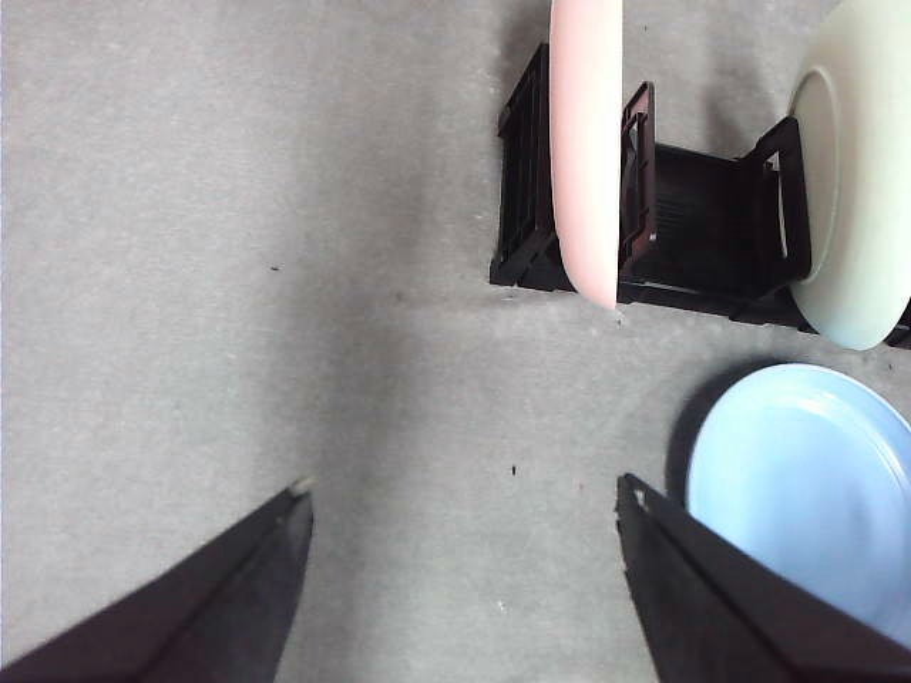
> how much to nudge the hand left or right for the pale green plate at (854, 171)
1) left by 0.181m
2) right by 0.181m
2)
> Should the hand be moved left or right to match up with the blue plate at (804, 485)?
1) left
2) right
2)
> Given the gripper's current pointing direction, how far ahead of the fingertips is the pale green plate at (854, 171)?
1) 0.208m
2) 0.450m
1)
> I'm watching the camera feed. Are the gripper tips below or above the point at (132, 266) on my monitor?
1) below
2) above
1)
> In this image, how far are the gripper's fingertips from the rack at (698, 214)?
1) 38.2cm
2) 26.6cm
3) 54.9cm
1)
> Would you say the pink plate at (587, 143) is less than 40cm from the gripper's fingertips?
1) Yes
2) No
1)
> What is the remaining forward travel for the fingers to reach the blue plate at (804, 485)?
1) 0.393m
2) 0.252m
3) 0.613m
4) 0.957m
2)
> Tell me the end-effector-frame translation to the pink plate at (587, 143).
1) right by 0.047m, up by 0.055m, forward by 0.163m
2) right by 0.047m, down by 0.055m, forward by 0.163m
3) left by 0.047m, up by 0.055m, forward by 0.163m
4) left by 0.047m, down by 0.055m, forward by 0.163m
1)
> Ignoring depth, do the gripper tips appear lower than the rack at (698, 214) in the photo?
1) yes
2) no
1)
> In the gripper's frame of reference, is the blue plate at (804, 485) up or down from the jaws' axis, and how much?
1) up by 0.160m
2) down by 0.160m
2)
